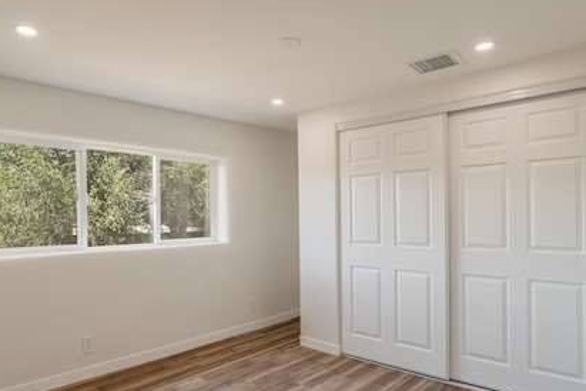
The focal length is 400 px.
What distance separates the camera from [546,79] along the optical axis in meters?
2.92

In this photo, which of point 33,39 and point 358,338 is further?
point 358,338

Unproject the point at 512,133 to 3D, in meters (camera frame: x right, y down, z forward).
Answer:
(1.55, -0.43, 3.07)

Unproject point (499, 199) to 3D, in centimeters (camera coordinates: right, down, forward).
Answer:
(149, 4, 309)

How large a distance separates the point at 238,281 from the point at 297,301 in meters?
1.10

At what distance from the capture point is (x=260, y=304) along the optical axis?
468 centimetres

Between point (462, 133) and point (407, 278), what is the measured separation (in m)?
1.25

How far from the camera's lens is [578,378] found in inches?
108

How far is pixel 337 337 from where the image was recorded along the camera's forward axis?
3.85 m

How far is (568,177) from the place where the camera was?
9.33 feet

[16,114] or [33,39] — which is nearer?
[33,39]

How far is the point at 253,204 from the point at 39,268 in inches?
92.9

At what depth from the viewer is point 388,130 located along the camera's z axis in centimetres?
362

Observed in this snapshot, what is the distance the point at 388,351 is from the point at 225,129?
2777 millimetres

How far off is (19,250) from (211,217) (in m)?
1.95

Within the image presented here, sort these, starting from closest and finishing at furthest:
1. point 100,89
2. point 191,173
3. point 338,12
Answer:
point 338,12 → point 100,89 → point 191,173

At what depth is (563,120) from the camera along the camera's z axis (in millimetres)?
2886

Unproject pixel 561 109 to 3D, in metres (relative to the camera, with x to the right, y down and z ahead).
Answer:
(1.76, -0.56, 2.90)

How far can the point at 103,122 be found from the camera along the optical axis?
11.1 feet

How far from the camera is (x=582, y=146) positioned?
2.81 meters

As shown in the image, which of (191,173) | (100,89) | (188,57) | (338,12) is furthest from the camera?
(191,173)

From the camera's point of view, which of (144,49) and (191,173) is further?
(191,173)

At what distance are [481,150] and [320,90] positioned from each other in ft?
4.39
